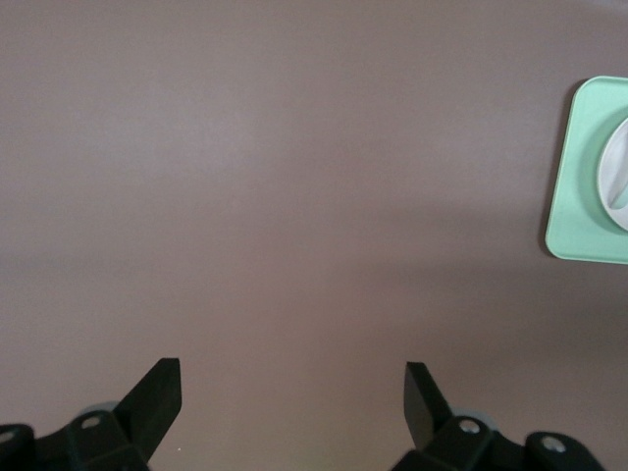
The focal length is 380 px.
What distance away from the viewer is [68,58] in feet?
1.76

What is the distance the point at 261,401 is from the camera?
0.62 m

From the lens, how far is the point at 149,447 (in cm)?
12.5

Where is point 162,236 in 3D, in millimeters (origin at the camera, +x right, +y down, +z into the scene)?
(-236, -4, 579)

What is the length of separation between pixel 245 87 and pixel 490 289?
1.578 feet

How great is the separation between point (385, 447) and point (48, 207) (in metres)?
0.66

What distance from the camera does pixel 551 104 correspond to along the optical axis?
1.808 feet

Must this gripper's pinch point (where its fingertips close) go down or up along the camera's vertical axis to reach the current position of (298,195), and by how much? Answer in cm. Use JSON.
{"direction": "up", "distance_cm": 12.8}

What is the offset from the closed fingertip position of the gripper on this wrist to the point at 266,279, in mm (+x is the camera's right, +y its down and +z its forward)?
(-68, -1, 426)

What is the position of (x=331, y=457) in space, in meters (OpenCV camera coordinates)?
(0.024, 0.369, 0.639)

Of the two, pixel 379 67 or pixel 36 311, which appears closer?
pixel 379 67

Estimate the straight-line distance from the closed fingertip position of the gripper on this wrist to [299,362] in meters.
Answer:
0.47

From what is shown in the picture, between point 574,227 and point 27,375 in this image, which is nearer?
point 574,227

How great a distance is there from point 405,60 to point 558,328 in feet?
1.58

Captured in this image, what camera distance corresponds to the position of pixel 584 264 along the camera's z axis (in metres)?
0.59

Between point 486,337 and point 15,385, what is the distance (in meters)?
0.77

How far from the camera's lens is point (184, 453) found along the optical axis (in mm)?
639

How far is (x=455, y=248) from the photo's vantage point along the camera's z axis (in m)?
0.58

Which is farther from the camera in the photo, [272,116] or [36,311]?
[36,311]

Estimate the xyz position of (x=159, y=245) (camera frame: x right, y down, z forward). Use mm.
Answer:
(-242, 9, 582)

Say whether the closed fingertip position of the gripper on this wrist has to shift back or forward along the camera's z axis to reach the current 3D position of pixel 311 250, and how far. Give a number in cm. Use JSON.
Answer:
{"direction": "forward", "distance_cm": 41.9}

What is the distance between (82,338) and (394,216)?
20.89 inches

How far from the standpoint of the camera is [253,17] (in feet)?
1.74

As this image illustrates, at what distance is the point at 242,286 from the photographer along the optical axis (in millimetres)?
592

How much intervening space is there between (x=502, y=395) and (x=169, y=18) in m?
0.77
